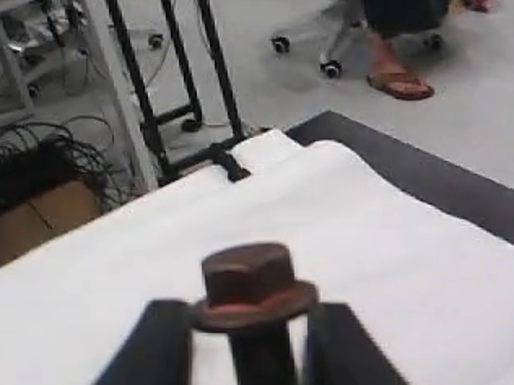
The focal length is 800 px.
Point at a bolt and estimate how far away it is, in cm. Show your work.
Position in the image: (252, 273)
Edge pixels: (205, 282), (291, 268)
Size in pixels = sqrt((291 - 205)**2 + (282 - 268)**2) = 87 px
Actual size ~ 1.3 cm
Depth = focal length * actual size / size in pixels = 800 * 1.3 / 87 = 12.0 cm
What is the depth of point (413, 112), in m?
2.417
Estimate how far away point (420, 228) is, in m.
0.667
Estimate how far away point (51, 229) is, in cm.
203.0
